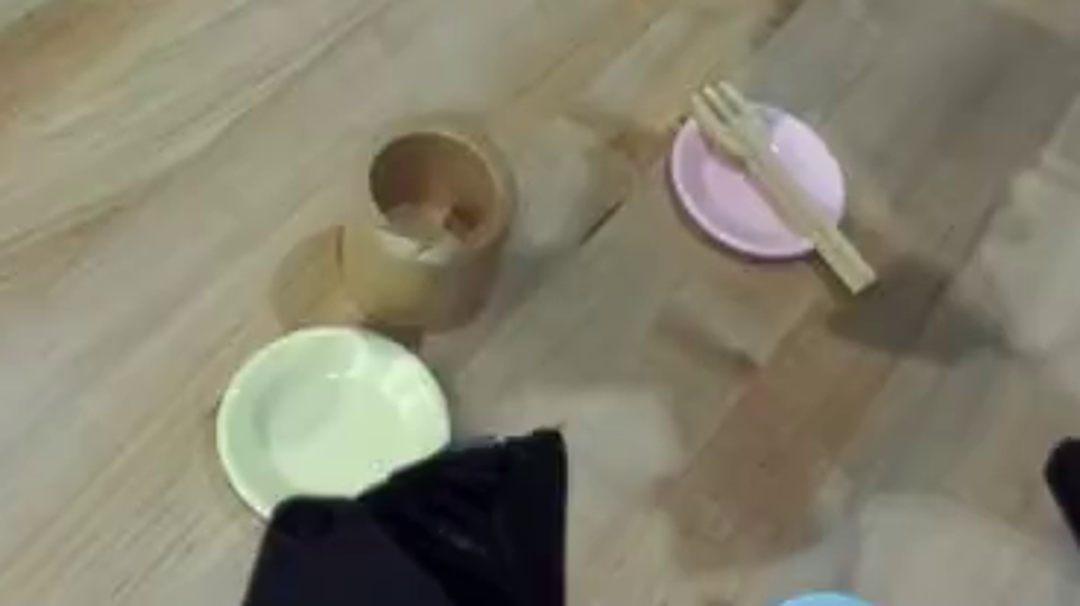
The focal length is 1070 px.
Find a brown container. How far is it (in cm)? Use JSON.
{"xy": [420, 256], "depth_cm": 36.1}
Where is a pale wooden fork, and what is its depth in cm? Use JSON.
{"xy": [733, 124], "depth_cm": 46.8}
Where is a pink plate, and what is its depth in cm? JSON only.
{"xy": [718, 197], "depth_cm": 46.1}
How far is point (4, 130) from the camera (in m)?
0.405
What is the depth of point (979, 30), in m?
0.550
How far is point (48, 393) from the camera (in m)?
0.368
